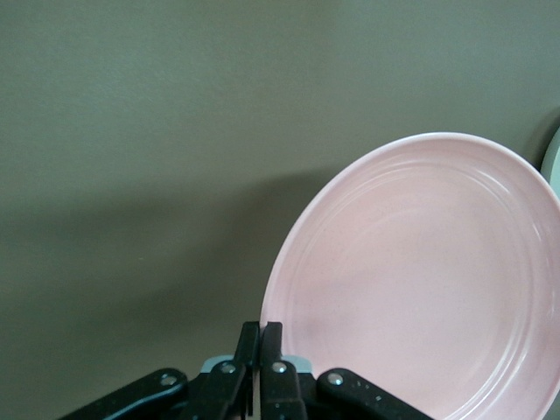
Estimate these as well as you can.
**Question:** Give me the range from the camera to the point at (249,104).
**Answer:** ~27.4 cm.

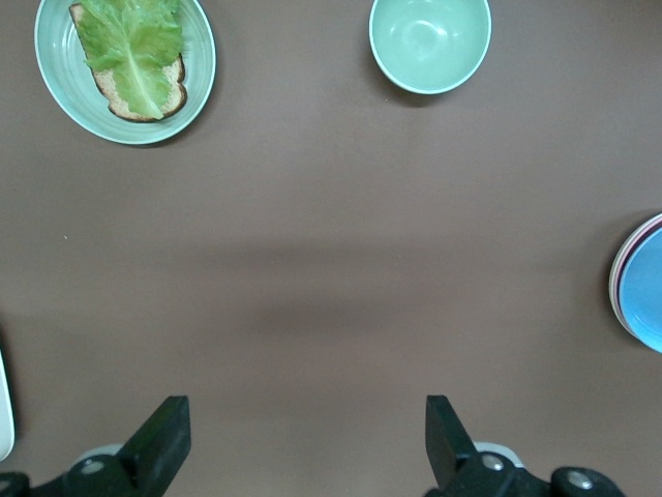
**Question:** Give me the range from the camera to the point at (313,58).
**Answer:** ~48.2 cm.

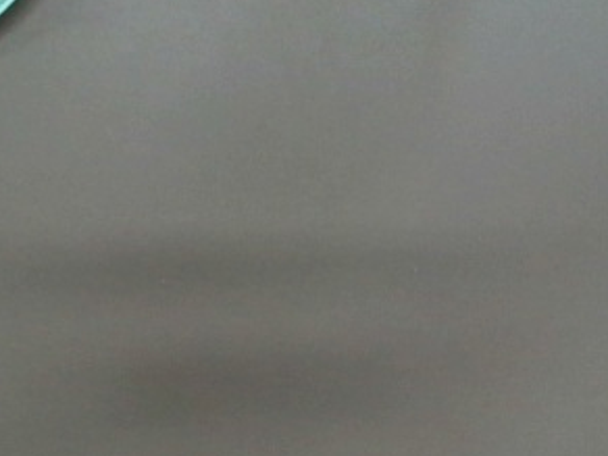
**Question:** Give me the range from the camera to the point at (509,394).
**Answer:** ~57.0 cm.

